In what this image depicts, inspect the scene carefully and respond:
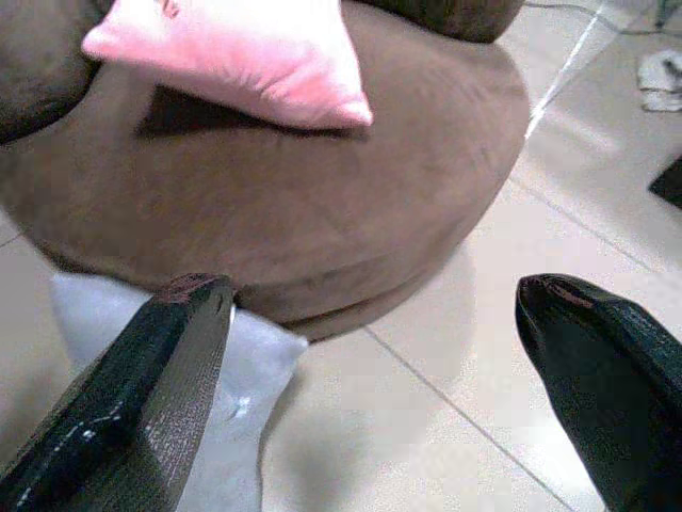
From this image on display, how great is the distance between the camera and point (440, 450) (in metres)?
0.688

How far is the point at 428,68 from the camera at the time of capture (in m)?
0.608

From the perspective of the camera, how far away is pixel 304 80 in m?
0.434

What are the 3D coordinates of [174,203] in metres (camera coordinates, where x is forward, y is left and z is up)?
(0.457, 0.173, 0.052)

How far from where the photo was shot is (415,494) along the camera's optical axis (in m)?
0.652

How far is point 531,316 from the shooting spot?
3.83 inches

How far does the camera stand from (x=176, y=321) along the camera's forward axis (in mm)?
71

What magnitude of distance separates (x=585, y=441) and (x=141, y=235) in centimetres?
45.0

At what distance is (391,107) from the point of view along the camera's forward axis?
1.781ft

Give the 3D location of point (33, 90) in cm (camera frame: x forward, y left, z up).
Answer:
(48.5, 34.1, 18.2)

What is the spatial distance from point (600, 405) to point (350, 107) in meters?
0.429

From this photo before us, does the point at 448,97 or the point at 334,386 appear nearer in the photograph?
the point at 448,97

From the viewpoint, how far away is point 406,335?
789 mm

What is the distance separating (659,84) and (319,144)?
119.4cm

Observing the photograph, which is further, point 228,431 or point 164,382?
point 228,431

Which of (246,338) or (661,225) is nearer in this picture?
(246,338)

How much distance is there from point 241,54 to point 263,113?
70 millimetres

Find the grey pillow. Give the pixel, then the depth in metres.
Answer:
(256,373), 0.432 metres
